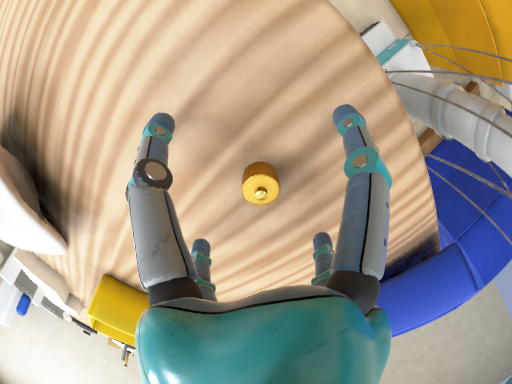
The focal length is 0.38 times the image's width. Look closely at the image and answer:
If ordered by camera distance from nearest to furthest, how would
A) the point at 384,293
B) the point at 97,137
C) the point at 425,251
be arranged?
the point at 97,137 < the point at 384,293 < the point at 425,251

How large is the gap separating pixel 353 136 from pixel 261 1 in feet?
0.304

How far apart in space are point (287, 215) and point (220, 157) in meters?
0.077

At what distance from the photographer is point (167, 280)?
0.042 m

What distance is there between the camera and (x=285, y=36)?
85 millimetres

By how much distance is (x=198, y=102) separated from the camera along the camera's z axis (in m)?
0.109

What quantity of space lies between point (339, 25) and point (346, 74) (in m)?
0.033

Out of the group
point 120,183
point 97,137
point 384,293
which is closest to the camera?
point 97,137

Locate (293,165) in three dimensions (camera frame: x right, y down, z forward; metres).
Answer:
(0.027, -0.019, 0.137)

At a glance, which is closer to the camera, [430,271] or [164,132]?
[164,132]

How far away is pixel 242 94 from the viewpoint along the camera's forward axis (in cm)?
10.7

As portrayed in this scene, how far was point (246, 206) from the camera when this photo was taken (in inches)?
6.27

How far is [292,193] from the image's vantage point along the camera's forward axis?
0.152m

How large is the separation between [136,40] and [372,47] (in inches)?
33.25

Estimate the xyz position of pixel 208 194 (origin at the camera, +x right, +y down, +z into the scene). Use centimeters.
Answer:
(-3.8, 0.2, 15.1)

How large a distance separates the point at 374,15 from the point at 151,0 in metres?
1.030

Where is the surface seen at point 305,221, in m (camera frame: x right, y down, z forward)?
(0.045, 0.027, 0.171)

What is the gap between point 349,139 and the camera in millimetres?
71

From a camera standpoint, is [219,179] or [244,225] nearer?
[219,179]

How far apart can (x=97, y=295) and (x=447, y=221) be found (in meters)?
1.251

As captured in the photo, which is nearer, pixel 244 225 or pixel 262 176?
pixel 262 176

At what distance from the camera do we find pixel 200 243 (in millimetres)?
148

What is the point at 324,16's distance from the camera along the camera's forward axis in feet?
0.247
